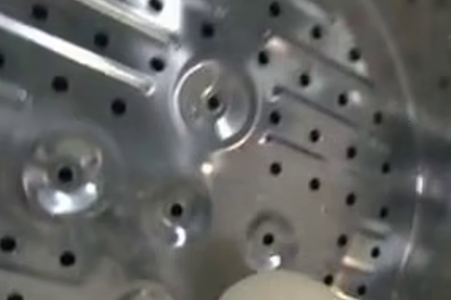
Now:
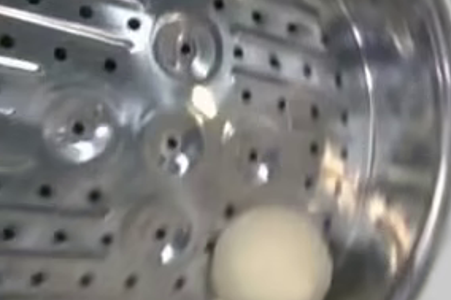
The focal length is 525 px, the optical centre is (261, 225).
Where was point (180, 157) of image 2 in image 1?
[182, 229]
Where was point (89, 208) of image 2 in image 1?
[59, 273]
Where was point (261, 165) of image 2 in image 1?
[275, 252]
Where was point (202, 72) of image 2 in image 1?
[228, 133]
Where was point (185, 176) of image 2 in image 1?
[183, 252]
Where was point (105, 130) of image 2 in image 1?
[97, 183]
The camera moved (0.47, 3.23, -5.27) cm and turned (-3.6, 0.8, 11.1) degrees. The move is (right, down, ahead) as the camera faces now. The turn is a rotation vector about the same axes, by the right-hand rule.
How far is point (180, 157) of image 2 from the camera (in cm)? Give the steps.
In image 1: (182, 229)
Lens distortion: small
Without the rotation = (182, 229) rotated by (3.6, -0.8, -11.1) degrees = (174, 212)
Disparity in y = 212 - 157 = 55 px
Pixels from centre = 212 - 225 = -13 px
Depth = (focal length * move down - pixels from centre * move ahead) / disparity = (525 * 3.23 - (-13) * (-5.27)) / 55 = (1695.75 - 68.51) / 55 = 1627.24 / 55 = 29.6 cm
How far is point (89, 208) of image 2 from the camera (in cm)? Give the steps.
In image 1: (59, 273)
Lens distortion: small
Without the rotation = (59, 273) rotated by (3.6, -0.8, -11.1) degrees = (62, 279)
Disparity in y = 279 - 208 = 71 px
Pixels from centre = 279 - 225 = 54 px
Depth = (focal length * move down - pixels from centre * move ahead) / disparity = (525 * 3.23 - 54 * (-5.27)) / 71 = (1695.75 - (-284.58)) / 71 = 1980.33 / 71 = 27.9 cm
